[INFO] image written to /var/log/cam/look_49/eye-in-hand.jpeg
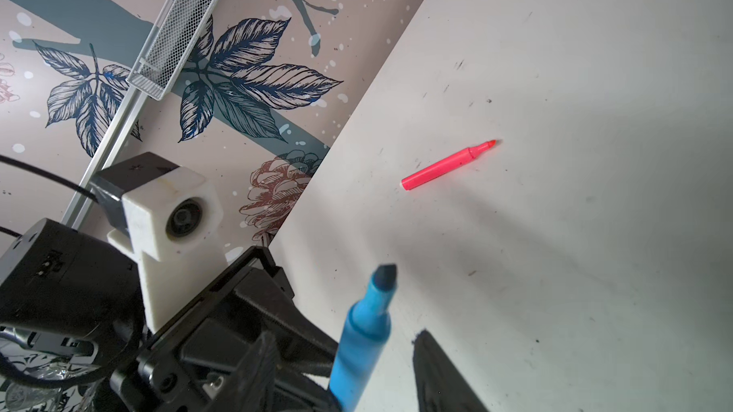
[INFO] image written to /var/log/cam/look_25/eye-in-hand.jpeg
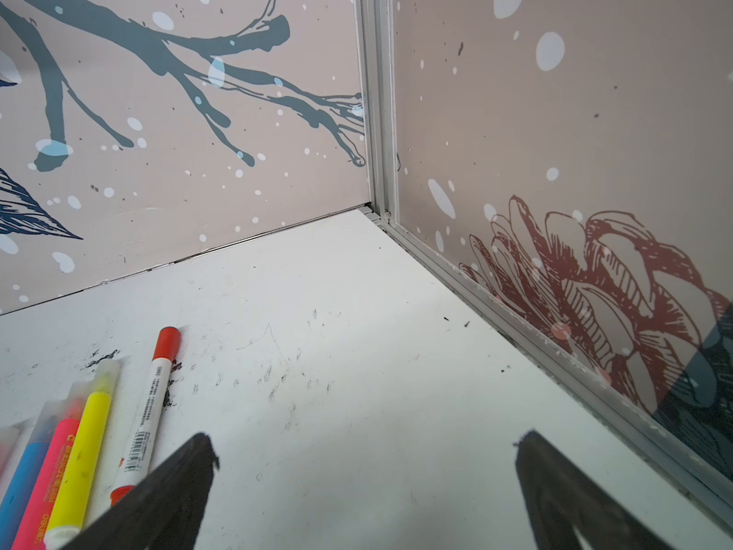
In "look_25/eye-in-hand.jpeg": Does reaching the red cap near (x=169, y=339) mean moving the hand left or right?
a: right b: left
b
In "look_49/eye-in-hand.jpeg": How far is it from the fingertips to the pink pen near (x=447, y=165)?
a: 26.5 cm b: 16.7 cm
a
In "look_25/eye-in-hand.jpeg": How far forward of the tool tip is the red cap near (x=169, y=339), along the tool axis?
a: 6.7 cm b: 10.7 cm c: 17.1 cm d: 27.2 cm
c
